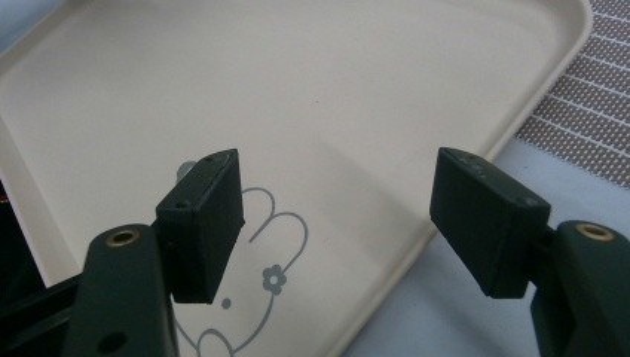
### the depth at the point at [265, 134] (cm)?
The depth is 17.3 cm.

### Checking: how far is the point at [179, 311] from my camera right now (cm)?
It's roughly 14.4 cm from the lens.

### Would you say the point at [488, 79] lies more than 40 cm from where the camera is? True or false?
False

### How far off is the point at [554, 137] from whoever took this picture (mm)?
The camera is 131 mm from the point at [554, 137].

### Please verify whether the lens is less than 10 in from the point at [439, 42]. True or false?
True

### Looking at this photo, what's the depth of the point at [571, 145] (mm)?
Roughly 128 mm.

